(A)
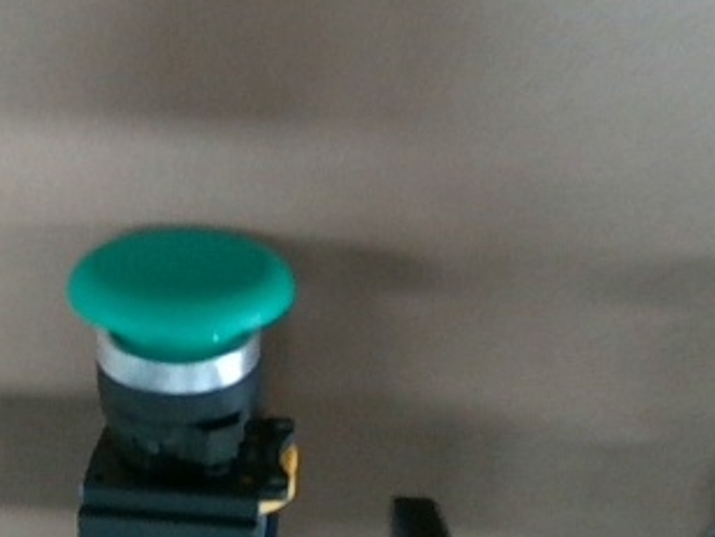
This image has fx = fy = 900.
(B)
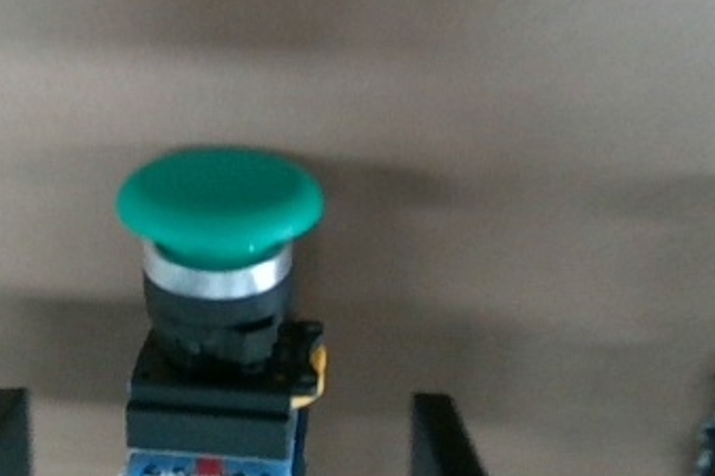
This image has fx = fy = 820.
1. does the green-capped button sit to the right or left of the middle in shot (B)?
left
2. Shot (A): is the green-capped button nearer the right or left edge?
left
